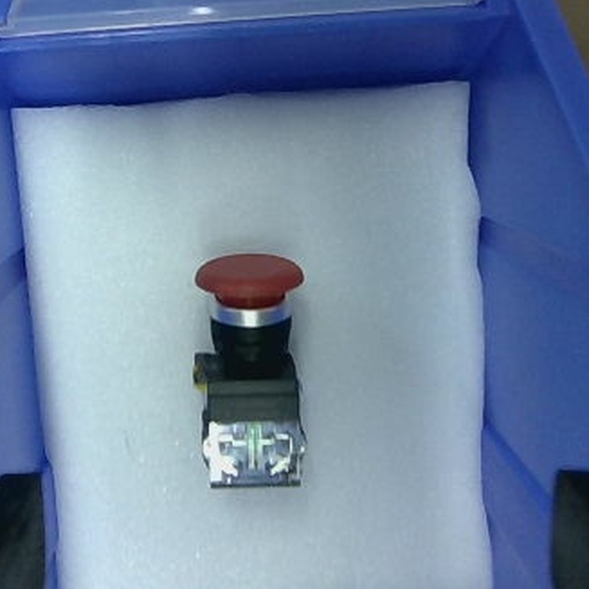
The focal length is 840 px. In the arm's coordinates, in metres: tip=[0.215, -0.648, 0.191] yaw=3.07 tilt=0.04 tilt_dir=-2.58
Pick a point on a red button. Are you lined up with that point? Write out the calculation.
Red button: at (242, 280)
Where the gripper would land: (267, 324)
Gap right in the image: about -0.008 m
Gap up in the image: about 0.015 m
Image right, in the arm's axes = (cos(yaw), sin(yaw)) = (cos(3.07), sin(3.07)) = (-0.997, 0.072)
Image up, in the arm's axes = (-sin(yaw), cos(yaw)) = (-0.072, -0.997)
Move = gap right * image right + gap up * image up = -0.008 * (-0.997, 0.072) + 0.015 * (-0.072, -0.997) = (0.007, -0.016) m
New position = tip + move = (0.215, -0.648) + (0.007, -0.016) = (0.222, -0.664) m
Length of the move = sqrt(0.007^2 + (-0.016)^2) = 0.017 m
Lined up (within 0.02 m)? 0.017 < 0.02, so yes
